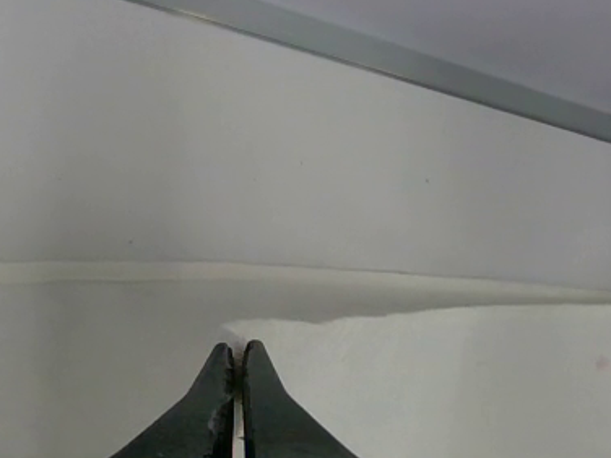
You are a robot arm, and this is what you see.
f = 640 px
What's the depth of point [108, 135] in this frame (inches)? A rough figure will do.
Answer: 12 in.
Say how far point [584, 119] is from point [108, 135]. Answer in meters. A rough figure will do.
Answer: 0.37 m.
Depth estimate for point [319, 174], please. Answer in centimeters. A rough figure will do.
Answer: 37 cm.
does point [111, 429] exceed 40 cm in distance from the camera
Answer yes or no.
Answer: No.
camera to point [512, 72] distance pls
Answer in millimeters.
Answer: 456 mm.
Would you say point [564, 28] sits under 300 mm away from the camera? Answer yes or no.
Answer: No.
